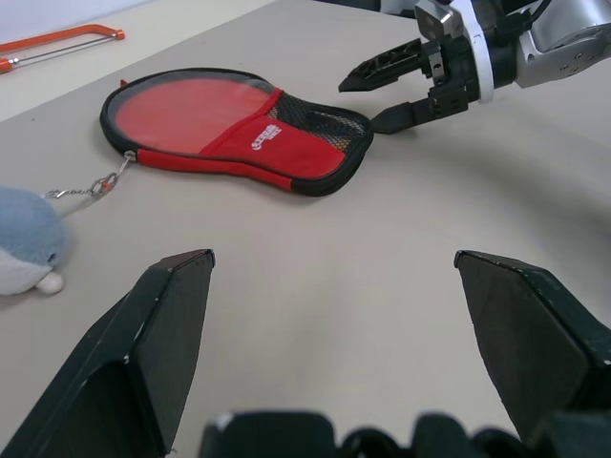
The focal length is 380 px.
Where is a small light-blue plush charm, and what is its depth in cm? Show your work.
Pixel: (32, 233)
Opposite edges: (33, 193), (33, 287)
Size in the image = 287 - 193 = 94 px
Physical size ≈ 5.5 cm
Depth = focal length * physical size / size in the image = 380 * 5.5 / 94 = 22.2 cm
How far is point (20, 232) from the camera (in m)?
0.197
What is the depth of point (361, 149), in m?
0.307
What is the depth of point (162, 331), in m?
0.067
